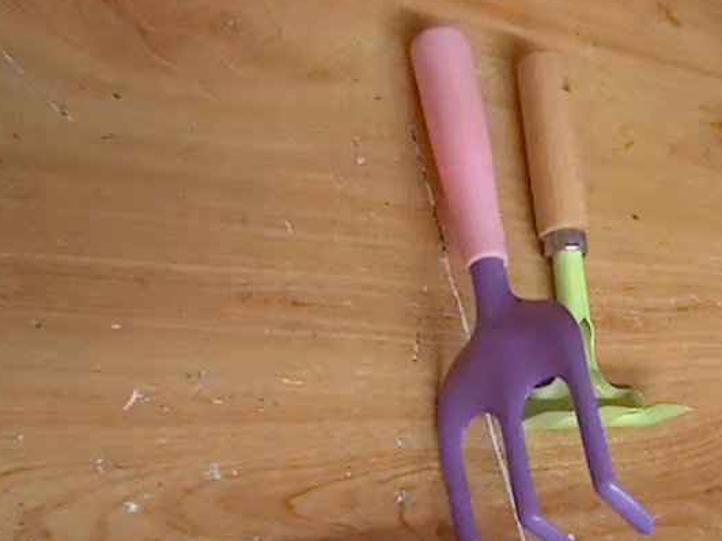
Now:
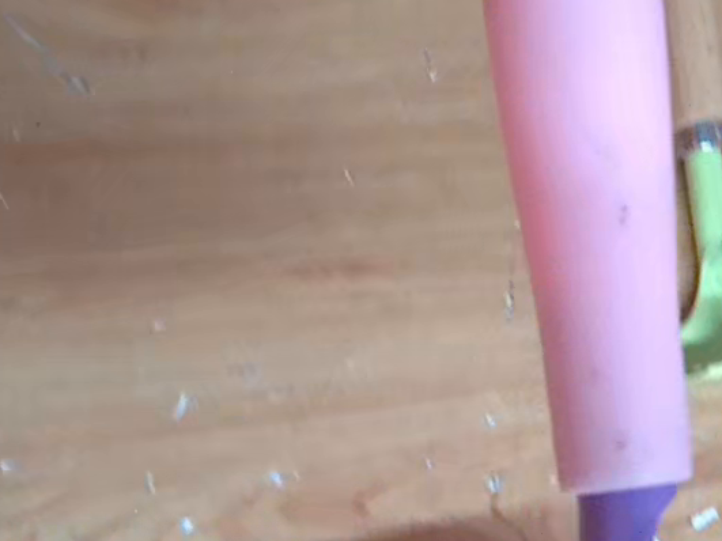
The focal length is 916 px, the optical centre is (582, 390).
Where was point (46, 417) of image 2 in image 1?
[3, 395]
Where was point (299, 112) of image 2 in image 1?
[249, 168]
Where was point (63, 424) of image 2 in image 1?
[18, 403]
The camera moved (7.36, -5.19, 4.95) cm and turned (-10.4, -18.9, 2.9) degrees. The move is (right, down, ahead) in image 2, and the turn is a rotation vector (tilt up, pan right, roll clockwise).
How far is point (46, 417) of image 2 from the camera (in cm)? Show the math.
In image 1: (3, 395)
Lens distortion: small
With the camera's turn undone = (3, 395) rotated by (10.4, 18.9, -2.9) degrees = (357, 255)
Shift in x = 357 - 46 = 311 px
Pixels from centre = 357 - 582 = -225 px
Depth = (focal length × move right - pixels from centre × move ahead) / shift = (916 × 7.36 - (-225) × 4.95) / 311 = (6741.76 - (-1113.75)) / 311 = 7855.51 / 311 = 25.3 cm
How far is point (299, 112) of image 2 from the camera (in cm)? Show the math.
In image 1: (249, 168)
Lens distortion: small, but non-square pixels can throw off triangulation
Depth ≈ 28.7 cm
